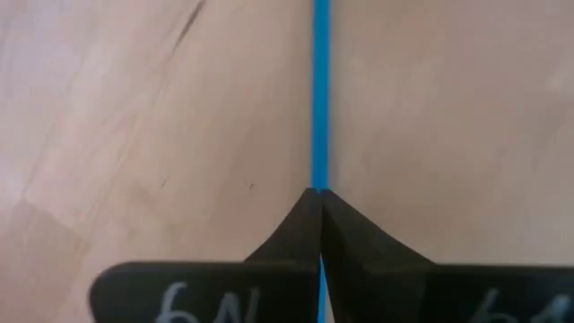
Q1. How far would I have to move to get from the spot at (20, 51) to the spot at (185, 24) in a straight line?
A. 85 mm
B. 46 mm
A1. A.

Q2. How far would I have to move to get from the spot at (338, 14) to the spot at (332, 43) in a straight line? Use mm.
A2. 12 mm

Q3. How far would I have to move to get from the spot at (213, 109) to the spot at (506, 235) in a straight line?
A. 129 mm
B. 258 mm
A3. A.

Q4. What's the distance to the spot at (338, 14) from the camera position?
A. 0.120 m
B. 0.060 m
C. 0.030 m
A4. A.

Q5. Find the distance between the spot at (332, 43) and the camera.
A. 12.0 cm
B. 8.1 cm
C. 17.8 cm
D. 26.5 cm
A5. A.

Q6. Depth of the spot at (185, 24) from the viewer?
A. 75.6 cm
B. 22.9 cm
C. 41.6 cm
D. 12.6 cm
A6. D.

